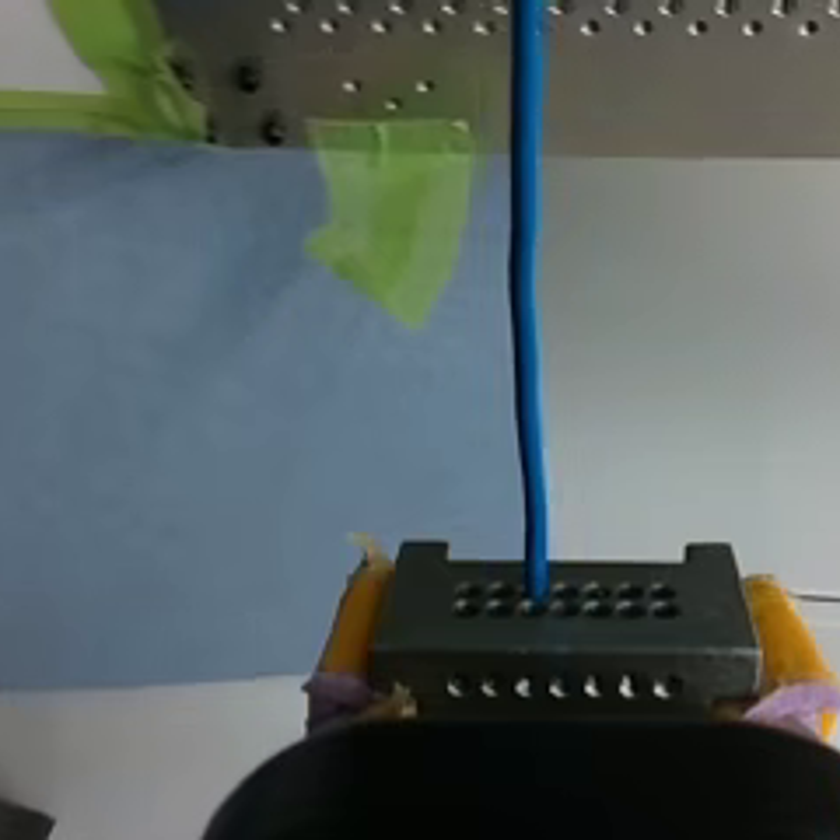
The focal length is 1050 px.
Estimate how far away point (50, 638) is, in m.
0.796
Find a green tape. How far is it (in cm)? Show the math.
Location: (397, 166)
Edge pixels: (385, 308), (391, 123)
Size in pixels = √((391 - 385)² + (308 - 123)²) = 185 px
Actual size ≈ 7.9 cm
Depth = focal length × actual size / size in pixels = 1050 × 7.9 / 185 = 44.8 cm
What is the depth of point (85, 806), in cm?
95.8
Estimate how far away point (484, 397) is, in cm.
64.1
